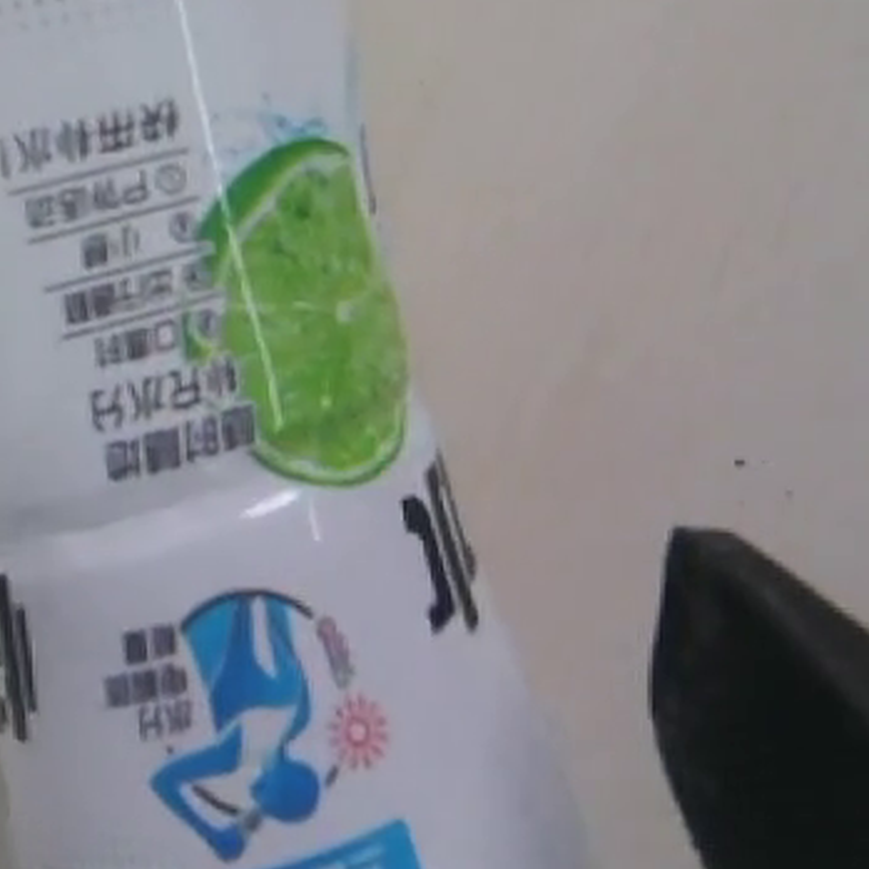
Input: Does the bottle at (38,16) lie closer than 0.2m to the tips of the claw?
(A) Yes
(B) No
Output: A
